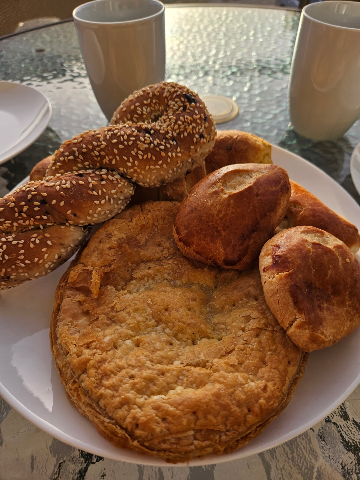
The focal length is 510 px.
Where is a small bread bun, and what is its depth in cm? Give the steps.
Location: (232, 214)
Endpoints: (182, 253), (285, 172)
Span in the image = √((285 - 182)² + (253 - 172)²) = 131 px
True span ≈ 7.5 cm
Distance from the camera = focal length · true span / span in the image = 510 · 7.5 / 131 = 29.2 cm
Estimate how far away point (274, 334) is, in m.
0.268
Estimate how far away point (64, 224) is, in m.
0.302
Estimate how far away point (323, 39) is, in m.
0.371
